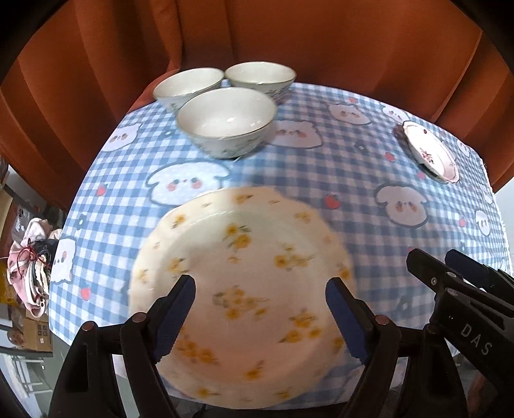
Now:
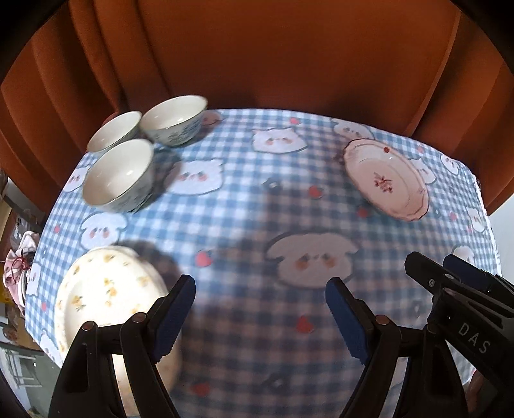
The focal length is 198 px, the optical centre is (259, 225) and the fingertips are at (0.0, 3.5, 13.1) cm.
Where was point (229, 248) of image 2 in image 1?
[350, 194]
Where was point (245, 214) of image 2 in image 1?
[351, 167]
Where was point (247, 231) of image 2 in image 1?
[357, 181]
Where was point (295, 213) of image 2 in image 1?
[383, 171]
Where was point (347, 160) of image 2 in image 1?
[407, 135]
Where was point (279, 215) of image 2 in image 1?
[374, 172]
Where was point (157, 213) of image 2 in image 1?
[267, 161]
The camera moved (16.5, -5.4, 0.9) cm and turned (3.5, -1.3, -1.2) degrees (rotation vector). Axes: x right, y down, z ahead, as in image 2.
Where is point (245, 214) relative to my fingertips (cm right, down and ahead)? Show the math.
In image 1: (351, 167)
Lens distortion: too large to triangulate
Depth: about 26.1 cm
Right of the camera = (x - centre x) * depth / focal length = (245 - 259) * 26.1 / 198 = -1.8 cm
Down from the camera = (y - centre y) * depth / focal length = (214 - 225) * 26.1 / 198 = -1.5 cm
Offset = (right, down, depth) - fingertips = (-1.8, -1.5, 26.1) - (0.0, 3.5, 13.1) = (-1.8, -5.0, 13.0) cm
If I closed now, would that point be between the fingertips? no
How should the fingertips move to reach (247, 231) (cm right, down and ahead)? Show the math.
In image 1: (357, 181)
Lens distortion: too large to triangulate
Depth: about 24.9 cm
Right of the camera = (x - centre x) * depth / focal length = (247 - 259) * 24.9 / 198 = -1.5 cm
Down from the camera = (y - centre y) * depth / focal length = (231 - 225) * 24.9 / 198 = 0.8 cm
Offset = (right, down, depth) - fingertips = (-1.5, 0.8, 24.9) - (0.0, 3.5, 13.1) = (-1.5, -2.7, 11.8) cm
If I closed now, would that point be between the fingertips? no
